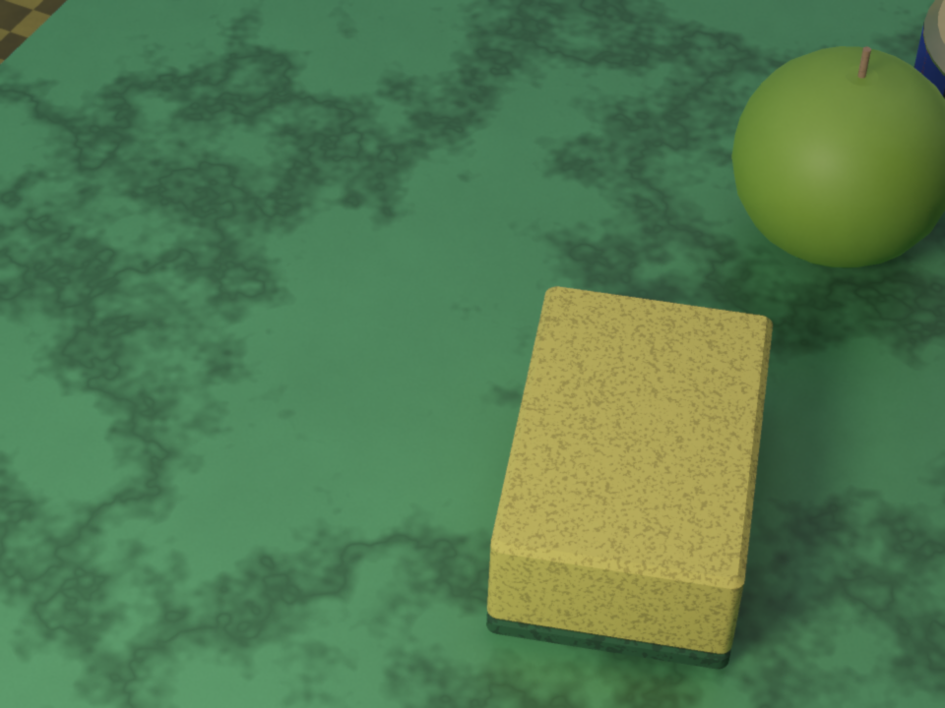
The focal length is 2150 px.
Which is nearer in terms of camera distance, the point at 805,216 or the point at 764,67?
the point at 805,216

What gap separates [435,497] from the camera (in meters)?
0.62

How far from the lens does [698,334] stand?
0.62 m

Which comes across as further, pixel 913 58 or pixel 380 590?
pixel 913 58

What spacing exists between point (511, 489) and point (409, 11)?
10.49 inches

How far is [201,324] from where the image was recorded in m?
0.67

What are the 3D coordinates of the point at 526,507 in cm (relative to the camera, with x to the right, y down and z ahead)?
(1.4, 4.1, 56.9)

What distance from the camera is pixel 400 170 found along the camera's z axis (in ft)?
2.36

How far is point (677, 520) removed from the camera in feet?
1.86

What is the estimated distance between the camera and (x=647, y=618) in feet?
1.87

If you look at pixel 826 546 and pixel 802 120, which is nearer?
pixel 826 546

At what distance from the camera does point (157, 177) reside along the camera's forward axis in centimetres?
71.4

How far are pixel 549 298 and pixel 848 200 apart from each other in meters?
0.10

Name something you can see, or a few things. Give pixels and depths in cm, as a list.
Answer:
- sponge (632, 479): 57.7 cm

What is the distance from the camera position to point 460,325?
670mm

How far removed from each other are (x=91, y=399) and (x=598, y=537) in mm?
172

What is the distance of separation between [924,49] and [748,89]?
64 mm

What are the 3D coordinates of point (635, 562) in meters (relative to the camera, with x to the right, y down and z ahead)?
(0.042, 0.054, 0.557)
